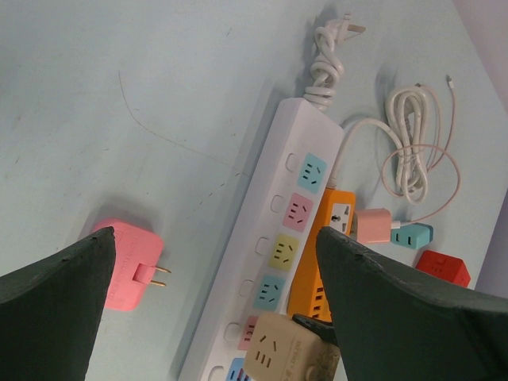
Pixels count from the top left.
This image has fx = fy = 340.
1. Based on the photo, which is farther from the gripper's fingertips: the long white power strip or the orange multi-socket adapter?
The orange multi-socket adapter.
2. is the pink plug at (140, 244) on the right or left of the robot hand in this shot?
Left.
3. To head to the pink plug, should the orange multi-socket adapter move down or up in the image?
Up.
